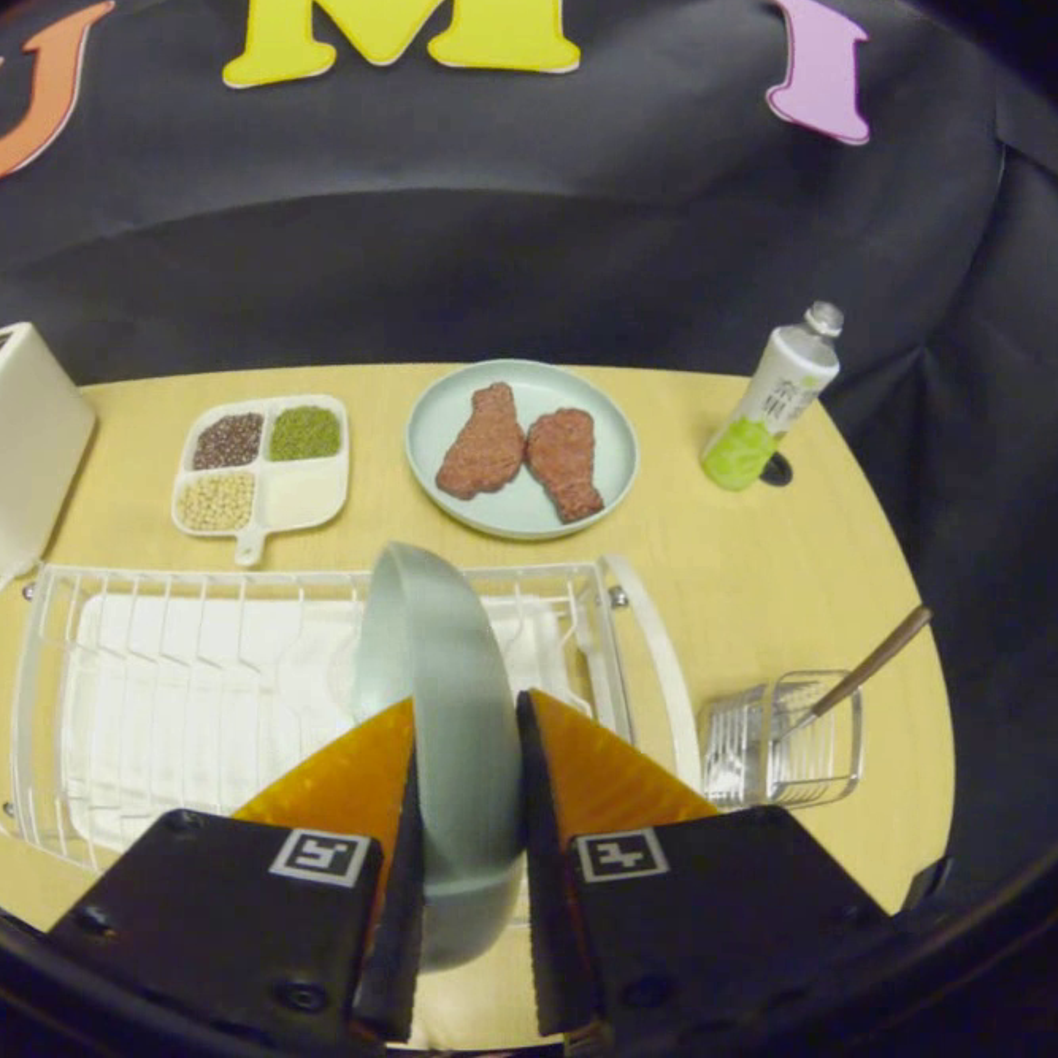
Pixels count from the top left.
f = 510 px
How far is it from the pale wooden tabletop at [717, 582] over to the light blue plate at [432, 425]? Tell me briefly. I get 0.31 metres.
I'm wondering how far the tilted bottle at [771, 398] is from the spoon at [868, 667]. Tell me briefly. Somewhere around 0.25 metres.
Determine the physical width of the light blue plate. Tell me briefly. Around 0.22 metres across.
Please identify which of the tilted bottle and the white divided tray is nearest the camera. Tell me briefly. That's the tilted bottle.
